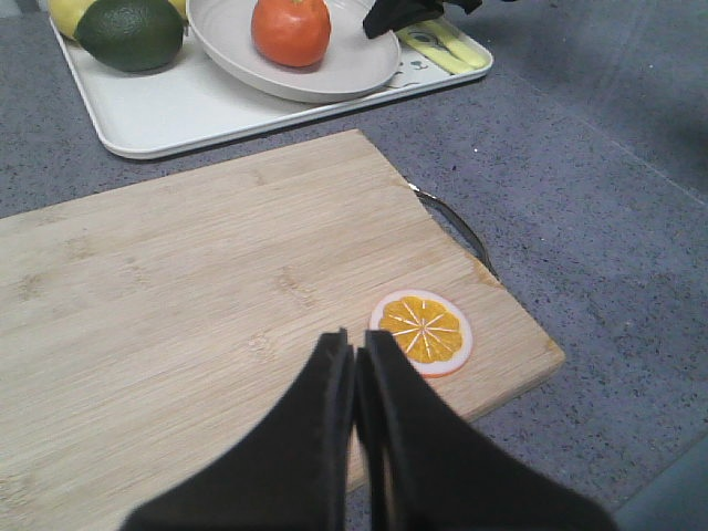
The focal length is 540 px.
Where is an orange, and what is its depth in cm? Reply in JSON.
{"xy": [431, 331], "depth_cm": 30.5}
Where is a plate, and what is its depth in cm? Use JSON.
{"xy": [357, 65], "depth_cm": 53.4}
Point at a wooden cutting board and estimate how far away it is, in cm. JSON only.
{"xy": [168, 303], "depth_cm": 31.0}
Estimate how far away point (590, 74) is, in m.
0.57
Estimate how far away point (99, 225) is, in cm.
34.5
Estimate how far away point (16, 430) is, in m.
0.25
